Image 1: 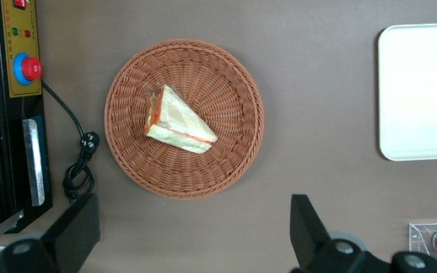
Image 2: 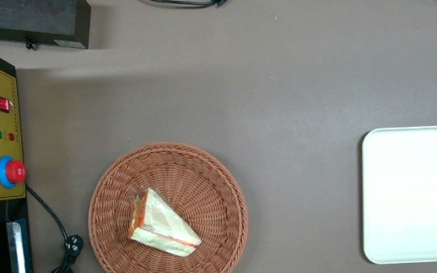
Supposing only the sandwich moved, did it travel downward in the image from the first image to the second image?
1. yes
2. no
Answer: 1.
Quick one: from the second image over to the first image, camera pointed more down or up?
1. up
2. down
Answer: 2.
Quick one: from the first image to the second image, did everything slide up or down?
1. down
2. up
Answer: 1.
